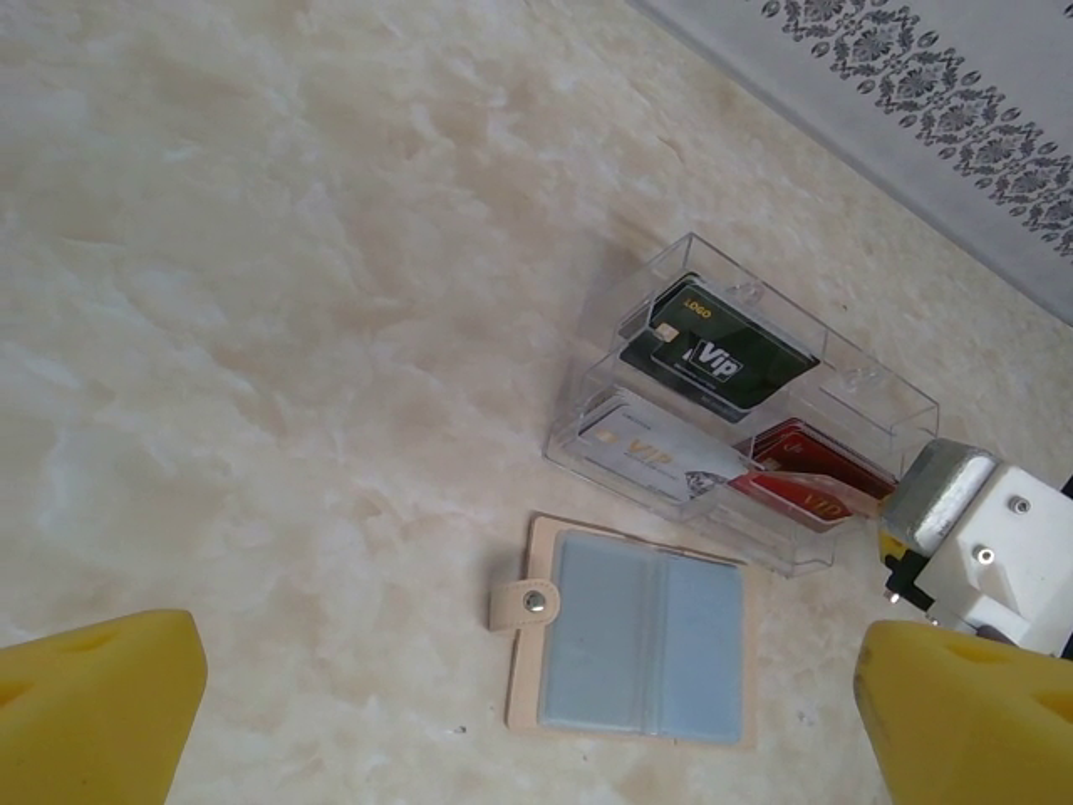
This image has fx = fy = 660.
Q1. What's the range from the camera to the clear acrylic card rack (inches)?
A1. 13.7

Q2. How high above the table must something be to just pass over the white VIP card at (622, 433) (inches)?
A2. 2.2

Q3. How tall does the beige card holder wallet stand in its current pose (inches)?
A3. 1.0

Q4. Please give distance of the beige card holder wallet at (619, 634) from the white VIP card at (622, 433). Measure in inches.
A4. 4.2

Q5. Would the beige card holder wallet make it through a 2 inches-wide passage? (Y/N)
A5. N.

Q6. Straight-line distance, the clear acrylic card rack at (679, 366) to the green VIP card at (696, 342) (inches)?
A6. 0.7

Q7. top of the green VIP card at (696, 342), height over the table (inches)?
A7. 3.7

